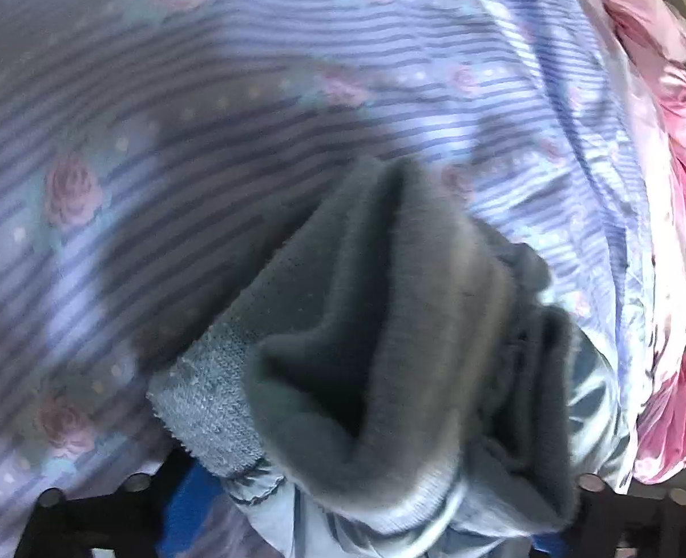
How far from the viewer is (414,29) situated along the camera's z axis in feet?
0.42

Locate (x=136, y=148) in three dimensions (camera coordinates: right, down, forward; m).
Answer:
(-0.054, -0.035, 0.077)

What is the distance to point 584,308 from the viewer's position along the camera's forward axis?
20.3 centimetres

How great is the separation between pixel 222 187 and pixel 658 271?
0.54m

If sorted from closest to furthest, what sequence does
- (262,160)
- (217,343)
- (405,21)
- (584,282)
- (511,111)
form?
(217,343), (262,160), (405,21), (511,111), (584,282)

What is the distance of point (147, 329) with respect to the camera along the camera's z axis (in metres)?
0.08

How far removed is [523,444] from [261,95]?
11.4 cm

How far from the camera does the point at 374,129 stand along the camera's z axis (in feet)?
0.38

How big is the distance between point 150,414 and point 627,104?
503 mm

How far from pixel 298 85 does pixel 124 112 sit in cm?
5.3

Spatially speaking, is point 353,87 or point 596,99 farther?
point 596,99

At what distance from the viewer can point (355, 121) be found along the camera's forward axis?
0.11 metres

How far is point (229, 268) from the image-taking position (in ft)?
0.30

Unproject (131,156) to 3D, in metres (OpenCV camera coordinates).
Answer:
(-0.055, -0.033, 0.076)

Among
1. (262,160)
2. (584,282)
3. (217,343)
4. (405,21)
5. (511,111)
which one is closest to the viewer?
(217,343)

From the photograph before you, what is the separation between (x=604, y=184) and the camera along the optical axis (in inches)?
9.12

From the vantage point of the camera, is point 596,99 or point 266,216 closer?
point 266,216

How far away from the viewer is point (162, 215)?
0.269ft

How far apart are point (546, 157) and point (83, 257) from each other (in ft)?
0.72

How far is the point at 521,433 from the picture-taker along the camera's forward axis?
0.06 metres

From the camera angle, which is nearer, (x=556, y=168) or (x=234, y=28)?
(x=234, y=28)

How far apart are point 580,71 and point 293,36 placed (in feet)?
0.79

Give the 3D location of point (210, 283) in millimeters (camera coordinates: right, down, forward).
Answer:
(-35, 1, 90)
